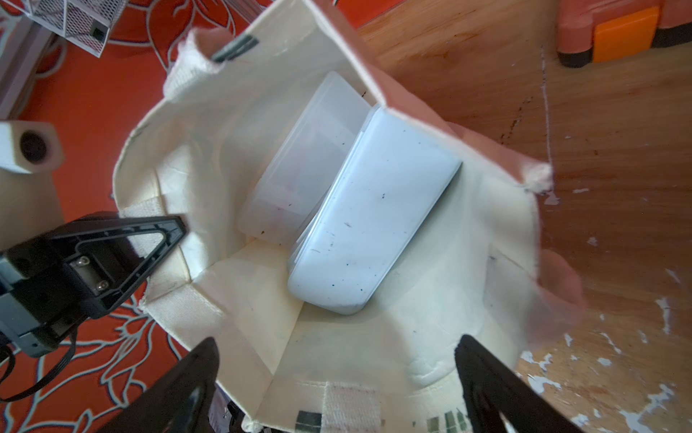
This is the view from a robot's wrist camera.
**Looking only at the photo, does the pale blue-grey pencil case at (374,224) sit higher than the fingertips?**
Yes.

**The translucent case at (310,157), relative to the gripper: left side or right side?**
For the translucent case at (310,157), it's left.

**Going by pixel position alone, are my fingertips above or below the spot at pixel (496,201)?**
In the photo, the fingertips are below the spot at pixel (496,201).

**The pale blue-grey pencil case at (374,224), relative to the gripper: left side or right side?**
For the pale blue-grey pencil case at (374,224), it's right.

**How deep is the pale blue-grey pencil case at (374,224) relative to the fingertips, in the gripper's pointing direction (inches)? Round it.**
5 in along the approach axis.

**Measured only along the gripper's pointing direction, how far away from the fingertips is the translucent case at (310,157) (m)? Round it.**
About 0.20 m, forward only.

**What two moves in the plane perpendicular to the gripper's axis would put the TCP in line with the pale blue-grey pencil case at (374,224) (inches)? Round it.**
To center the pale blue-grey pencil case at (374,224) on the tool axis, the gripper moves 1 in right and 1 in down.

